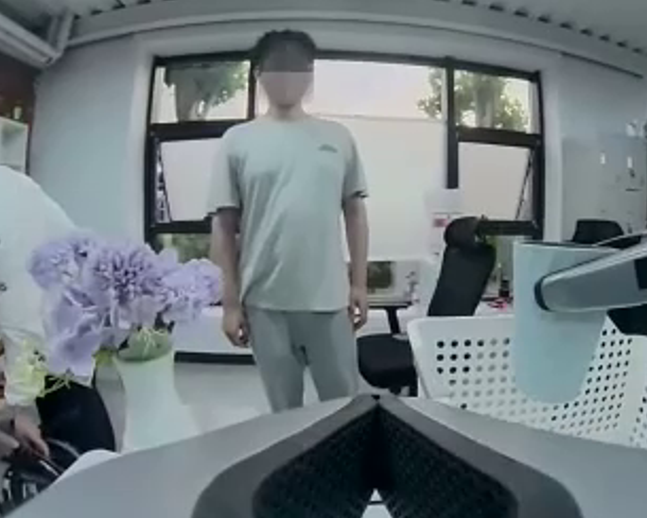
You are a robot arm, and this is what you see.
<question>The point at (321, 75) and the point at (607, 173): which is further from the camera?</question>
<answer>the point at (321, 75)</answer>
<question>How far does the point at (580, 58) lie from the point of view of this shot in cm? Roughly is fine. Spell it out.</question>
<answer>two hundred ten centimetres</answer>
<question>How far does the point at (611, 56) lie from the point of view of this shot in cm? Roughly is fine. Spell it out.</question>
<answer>one hundred ninety-six centimetres</answer>
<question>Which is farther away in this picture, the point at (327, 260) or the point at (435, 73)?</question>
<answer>the point at (435, 73)</answer>
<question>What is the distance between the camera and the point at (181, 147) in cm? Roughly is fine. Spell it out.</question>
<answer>two hundred sixty-five centimetres</answer>
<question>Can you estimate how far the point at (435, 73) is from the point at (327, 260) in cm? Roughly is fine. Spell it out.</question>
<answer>two hundred thirty-nine centimetres</answer>
